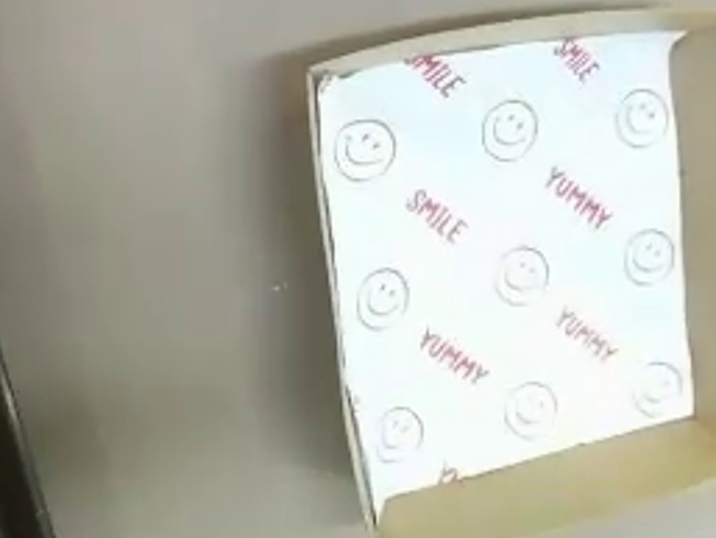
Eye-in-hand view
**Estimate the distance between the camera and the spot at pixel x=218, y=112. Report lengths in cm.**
Around 27.2 centimetres.

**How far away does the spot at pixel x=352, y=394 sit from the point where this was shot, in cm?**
Around 28.8 centimetres.

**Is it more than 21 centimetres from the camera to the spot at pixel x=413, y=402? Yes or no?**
Yes.

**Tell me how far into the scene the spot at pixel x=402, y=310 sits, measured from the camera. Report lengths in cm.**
Around 29.9 centimetres.

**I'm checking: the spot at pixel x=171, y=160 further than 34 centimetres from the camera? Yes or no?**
No.

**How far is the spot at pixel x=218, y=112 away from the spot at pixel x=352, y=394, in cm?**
Around 8.8 centimetres.

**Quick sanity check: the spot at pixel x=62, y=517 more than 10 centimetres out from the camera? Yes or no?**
Yes.

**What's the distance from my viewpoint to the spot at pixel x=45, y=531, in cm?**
Around 25.3 centimetres.

